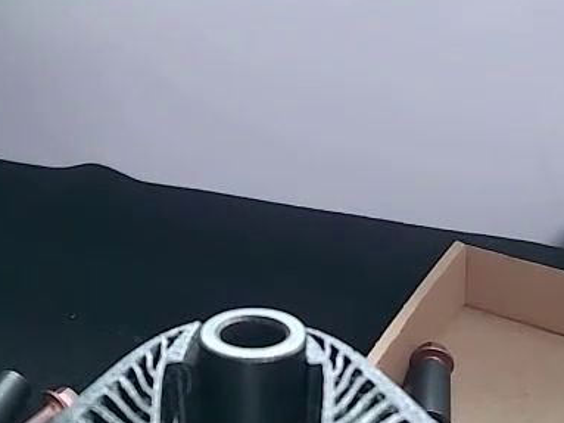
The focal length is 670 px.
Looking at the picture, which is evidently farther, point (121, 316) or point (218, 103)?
point (218, 103)

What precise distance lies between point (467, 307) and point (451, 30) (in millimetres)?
181

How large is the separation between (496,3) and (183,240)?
261 millimetres

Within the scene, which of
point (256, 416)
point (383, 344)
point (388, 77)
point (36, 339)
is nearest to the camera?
point (256, 416)

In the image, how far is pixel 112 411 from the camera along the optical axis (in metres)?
0.102

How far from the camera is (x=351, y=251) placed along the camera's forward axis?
0.467 m

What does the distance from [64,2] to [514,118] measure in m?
0.347

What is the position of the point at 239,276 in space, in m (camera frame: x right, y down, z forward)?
(-0.028, 0.043, 0.437)

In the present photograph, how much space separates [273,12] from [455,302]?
0.783 ft

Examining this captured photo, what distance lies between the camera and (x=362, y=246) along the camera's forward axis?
0.473 meters

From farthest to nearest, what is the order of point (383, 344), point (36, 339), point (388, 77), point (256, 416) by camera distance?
point (388, 77), point (36, 339), point (383, 344), point (256, 416)

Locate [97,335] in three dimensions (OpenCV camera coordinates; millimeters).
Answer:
(-106, 71, 381)

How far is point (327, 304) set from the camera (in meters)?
0.408

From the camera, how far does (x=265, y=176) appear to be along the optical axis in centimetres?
53.3

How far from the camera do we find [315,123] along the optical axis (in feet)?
1.641

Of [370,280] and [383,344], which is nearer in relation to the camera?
[383,344]

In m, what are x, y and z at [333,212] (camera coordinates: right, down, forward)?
(0.040, 0.001, 0.519)

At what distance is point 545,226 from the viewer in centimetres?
47.4

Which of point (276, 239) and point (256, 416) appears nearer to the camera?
point (256, 416)

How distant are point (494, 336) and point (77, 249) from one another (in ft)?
0.932

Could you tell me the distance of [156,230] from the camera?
495mm

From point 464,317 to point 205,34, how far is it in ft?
0.903

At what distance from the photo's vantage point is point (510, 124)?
45.4 centimetres
